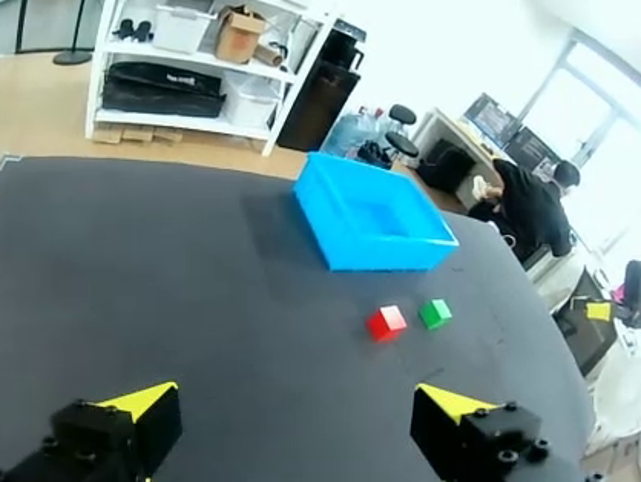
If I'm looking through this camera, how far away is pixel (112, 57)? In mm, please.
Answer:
around 1339 mm
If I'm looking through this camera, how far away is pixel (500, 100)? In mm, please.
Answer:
around 2826 mm
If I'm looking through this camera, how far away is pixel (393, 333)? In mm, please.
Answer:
around 363 mm
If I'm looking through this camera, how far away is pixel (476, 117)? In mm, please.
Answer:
around 2732 mm
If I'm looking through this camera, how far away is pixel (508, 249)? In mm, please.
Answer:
around 862 mm
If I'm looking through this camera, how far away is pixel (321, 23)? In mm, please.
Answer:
around 1565 mm
